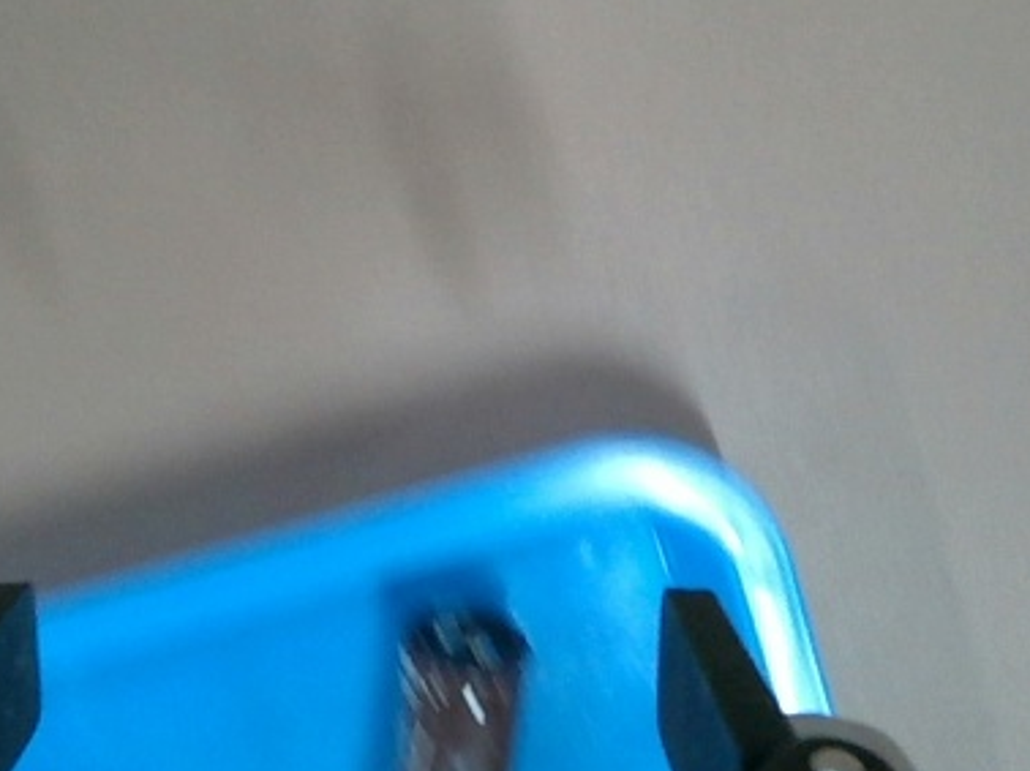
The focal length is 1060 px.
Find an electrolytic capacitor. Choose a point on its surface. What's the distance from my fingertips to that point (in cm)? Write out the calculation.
Where the fingertips would meet: pixel (348, 644), depth ≈ 16.4 cm
Electrolytic capacitor: pixel (464, 657), depth ≈ 23.4 cm
Ahead = object depth - fingertip depth = 23.4 - 16.4 = 7.0 cm
Right of the fingertips ≈ 2.1 cm
Down from the fingertips ≈ 2.9 cm
Distance = sqrt(ahead^2 + right^2 + down^2) = sqrt(7.0^2 + 2.1^2 + 2.9^2) = 7.9 cm
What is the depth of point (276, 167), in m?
0.238
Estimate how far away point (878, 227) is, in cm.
23.8
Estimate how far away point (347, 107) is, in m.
0.235
